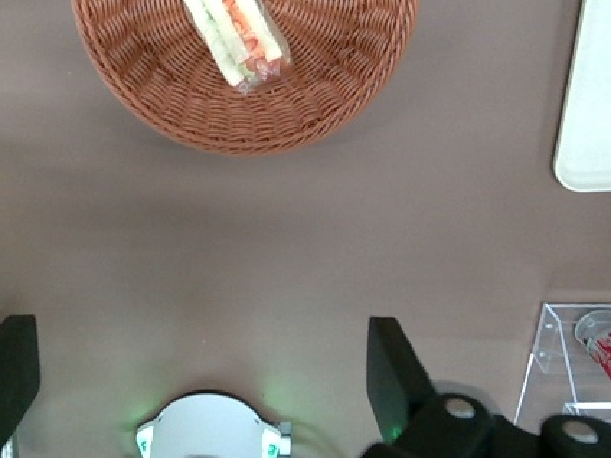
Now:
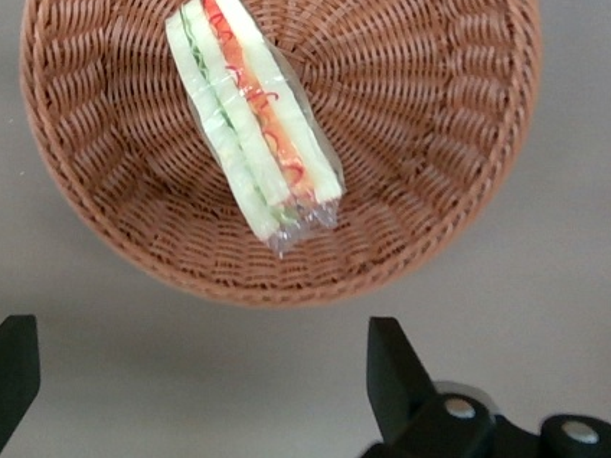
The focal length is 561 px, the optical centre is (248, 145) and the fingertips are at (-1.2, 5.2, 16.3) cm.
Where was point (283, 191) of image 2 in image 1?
[245, 54]
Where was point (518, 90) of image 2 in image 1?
out of view
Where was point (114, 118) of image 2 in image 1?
[134, 28]
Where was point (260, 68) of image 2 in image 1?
out of view
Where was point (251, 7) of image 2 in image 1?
out of view
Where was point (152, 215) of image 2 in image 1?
[163, 94]
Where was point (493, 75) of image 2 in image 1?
out of view
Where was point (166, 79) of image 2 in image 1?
out of view
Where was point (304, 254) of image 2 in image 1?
[272, 119]
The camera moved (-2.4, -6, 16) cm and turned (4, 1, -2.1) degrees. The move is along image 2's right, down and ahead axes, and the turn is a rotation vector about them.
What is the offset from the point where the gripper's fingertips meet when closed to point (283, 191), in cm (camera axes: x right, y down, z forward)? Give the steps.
In image 1: (245, 54)
Lens distortion: small
Without the rotation = (245, 54) rotated by (-4, -1, 2.1) degrees = (238, 94)
Parallax in y = 94 - 191 = -97 px
Pixels from centre = 94 - 145 = -51 px
Depth = (focal length * move down - pixels from centre * move ahead) / parallax = (561 * (-6) - (-51) * 16) / (-97) = (-3366 - (-816)) / (-97) = -2550 / (-97) = 26.3 cm
Right of the camera = (x - centre x) * depth / focal length = (283 - 248) * 26.3 / 561 = 1.6 cm
Down from the camera = (y - centre y) * depth / focal length = (191 - 145) * 26.3 / 561 = 2.2 cm
From the fingertips = (right, down, depth) - fingertips = (1.6, 2.2, 26.3) - (-1.2, 5.2, 16.3) = (2.8, -3.0, 10.0) cm
If I closed now, would that point be between the fingertips? no
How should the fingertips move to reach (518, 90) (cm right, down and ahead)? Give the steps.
In image 1: out of view, so can't triangulate
Depth ≈ 30.9 cm
Right of the camera = (x - centre x) * depth / focal length = (518 - 248) * 30.9 / 561 = 14.9 cm
Down from the camera = (y - centre y) * depth / focal length = (90 - 145) * 30.9 / 561 = -3.0 cm
From the fingertips = (right, down, depth) - fingertips = (14.9, -3.0, 30.9) - (-1.2, 5.2, 16.3) = (16.1, -8.2, 14.6) cm
If I closed now, would that point be between the fingertips? no
